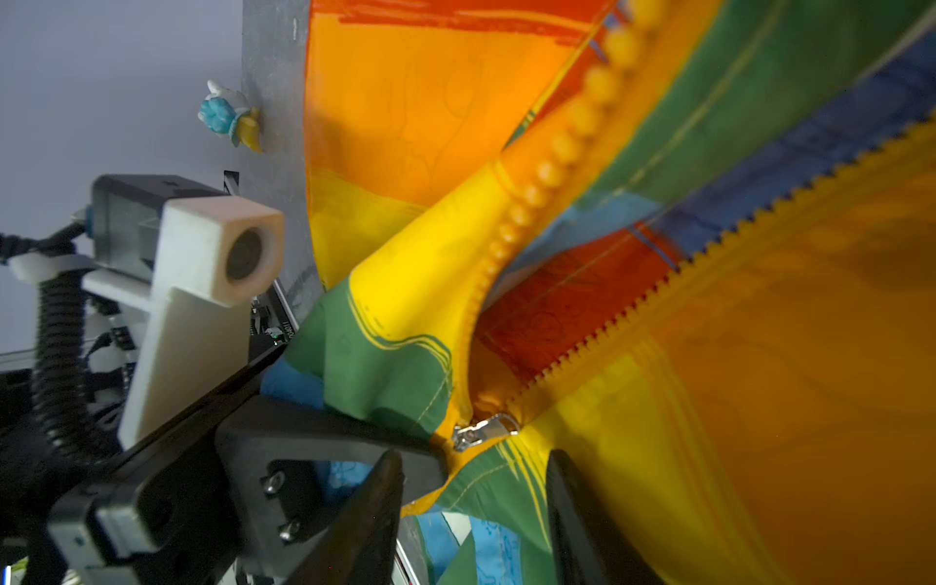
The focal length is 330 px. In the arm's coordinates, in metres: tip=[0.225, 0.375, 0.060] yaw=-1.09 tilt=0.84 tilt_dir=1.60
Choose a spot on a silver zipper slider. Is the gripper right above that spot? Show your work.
Silver zipper slider: pixel (481, 430)
Going straight down, the gripper lands at: (506, 442)
Error right in the image ≈ -0.006 m
Error up in the image ≈ 0.003 m
Image right, in the arm's axes = (cos(yaw), sin(yaw)) = (cos(-1.09), sin(-1.09)) = (0.462, -0.887)
Image up, in the arm's axes = (-sin(yaw), cos(yaw)) = (0.887, 0.462)
Move = error right * image right + error up * image up = -0.006 * (0.462, -0.887) + 0.003 * (0.887, 0.462) = (0.000, 0.007) m
New position = tip + move = (0.225, 0.375) + (0.000, 0.007) = (0.225, 0.382) m
Length of the move = sqrt(0.000^2 + 0.007^2) = 0.007 m
Lined up (within 0.02 m)? 0.007 < 0.02, so yes
